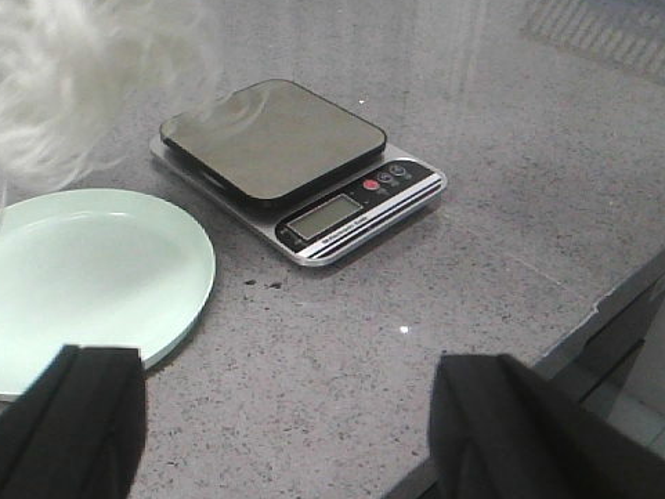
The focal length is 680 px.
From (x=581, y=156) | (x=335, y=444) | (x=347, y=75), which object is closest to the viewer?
(x=335, y=444)

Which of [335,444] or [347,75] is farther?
[347,75]

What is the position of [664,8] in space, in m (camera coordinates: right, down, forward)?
(0.390, -0.284, 0.826)

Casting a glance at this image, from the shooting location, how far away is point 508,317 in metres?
0.427

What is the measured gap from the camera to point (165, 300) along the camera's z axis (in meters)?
0.418

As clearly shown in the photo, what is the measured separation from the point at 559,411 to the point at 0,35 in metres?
0.293

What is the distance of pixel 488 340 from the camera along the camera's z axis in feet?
1.352

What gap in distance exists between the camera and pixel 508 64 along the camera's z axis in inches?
27.66

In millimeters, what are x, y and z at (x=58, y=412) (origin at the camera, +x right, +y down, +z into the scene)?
(-36, 22, 89)

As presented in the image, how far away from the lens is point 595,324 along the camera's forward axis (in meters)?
0.441

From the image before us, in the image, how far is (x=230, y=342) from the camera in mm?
403

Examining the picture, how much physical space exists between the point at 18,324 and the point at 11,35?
186mm

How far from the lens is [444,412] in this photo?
0.349 ft

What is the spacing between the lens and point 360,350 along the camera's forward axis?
1.318 feet

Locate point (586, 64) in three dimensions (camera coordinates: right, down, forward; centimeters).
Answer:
(25.7, -18.8, 70.6)

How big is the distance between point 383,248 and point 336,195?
5.0 centimetres

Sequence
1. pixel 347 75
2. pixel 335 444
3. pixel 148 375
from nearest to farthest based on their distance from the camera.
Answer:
1. pixel 335 444
2. pixel 148 375
3. pixel 347 75

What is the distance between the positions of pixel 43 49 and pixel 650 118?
0.525 metres

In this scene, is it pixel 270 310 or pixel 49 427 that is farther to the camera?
pixel 270 310

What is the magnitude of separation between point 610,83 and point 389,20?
0.843 feet

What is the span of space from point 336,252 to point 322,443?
0.428 ft

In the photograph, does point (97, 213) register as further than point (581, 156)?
No

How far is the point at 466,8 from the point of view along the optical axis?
81.7cm
